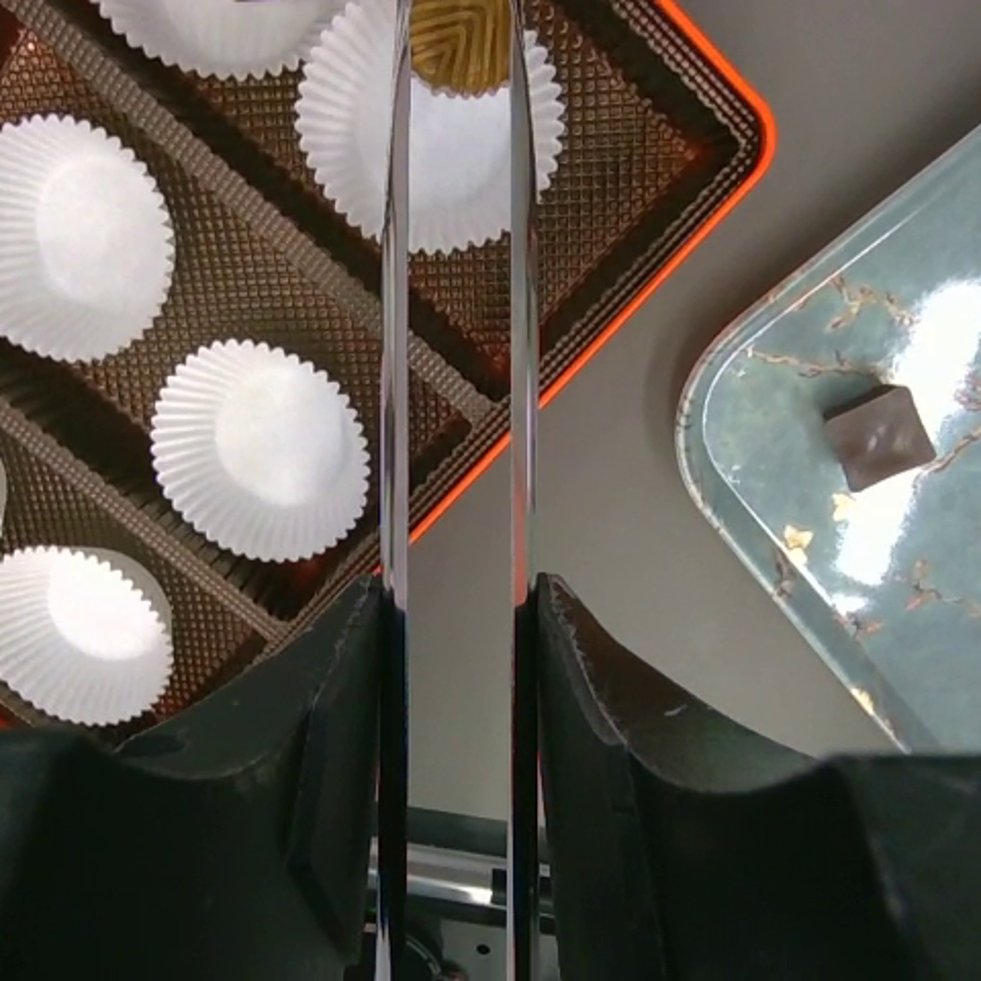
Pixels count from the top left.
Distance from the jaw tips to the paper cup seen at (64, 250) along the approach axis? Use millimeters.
149 millimeters along the approach axis.
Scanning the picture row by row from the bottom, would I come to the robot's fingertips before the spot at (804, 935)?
No.
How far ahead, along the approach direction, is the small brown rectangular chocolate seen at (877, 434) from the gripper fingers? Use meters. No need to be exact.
Approximately 0.09 meters.
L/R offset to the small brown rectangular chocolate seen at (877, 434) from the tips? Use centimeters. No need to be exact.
Just about 13 centimeters right.
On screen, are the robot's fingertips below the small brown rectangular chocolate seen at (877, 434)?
Yes.
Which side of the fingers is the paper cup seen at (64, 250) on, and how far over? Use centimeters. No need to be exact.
Probably 13 centimeters left.
